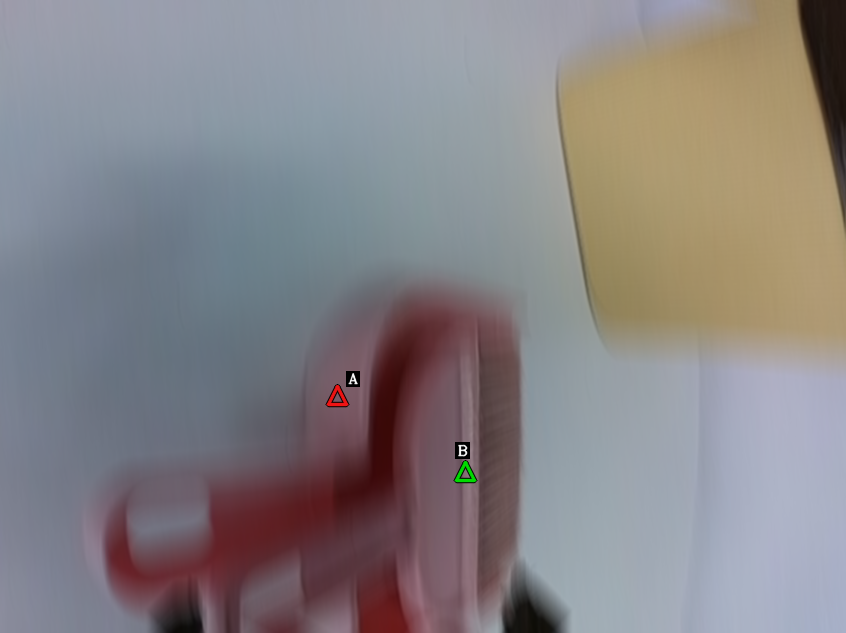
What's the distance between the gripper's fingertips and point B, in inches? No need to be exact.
Around 4 inches
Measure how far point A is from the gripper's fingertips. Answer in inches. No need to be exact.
Around 3 inches
